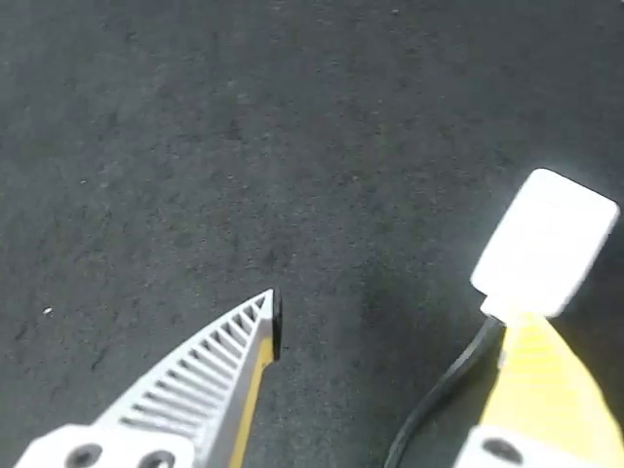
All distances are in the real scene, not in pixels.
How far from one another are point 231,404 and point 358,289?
100mm

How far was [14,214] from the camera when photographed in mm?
217

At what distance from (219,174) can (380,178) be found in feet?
0.242

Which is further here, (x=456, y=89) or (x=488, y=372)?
(x=456, y=89)

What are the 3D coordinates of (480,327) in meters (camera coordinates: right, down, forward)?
(0.068, 0.037, 0.169)

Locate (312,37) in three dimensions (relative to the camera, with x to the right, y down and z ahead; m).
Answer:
(0.006, -0.096, 0.222)

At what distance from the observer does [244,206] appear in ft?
0.654

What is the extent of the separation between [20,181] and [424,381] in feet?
0.689

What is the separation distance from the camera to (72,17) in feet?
0.825

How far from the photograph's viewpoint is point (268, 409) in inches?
6.76

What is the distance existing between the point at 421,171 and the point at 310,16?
0.332 ft

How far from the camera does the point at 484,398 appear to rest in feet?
0.530

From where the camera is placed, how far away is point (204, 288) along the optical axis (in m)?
0.191

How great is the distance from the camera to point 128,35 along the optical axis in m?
0.240

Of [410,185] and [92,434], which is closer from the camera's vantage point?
[92,434]

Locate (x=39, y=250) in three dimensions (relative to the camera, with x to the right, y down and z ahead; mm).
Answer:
(-123, 9, 209)

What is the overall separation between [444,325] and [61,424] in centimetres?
15.9

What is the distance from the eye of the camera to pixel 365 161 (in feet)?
0.646

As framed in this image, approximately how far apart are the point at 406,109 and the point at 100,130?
0.150 m

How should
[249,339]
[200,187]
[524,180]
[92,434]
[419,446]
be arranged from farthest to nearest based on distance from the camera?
[200,187], [524,180], [419,446], [249,339], [92,434]

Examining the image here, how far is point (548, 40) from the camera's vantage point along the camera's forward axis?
201 mm

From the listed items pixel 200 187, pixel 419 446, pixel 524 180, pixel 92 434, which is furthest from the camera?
pixel 200 187
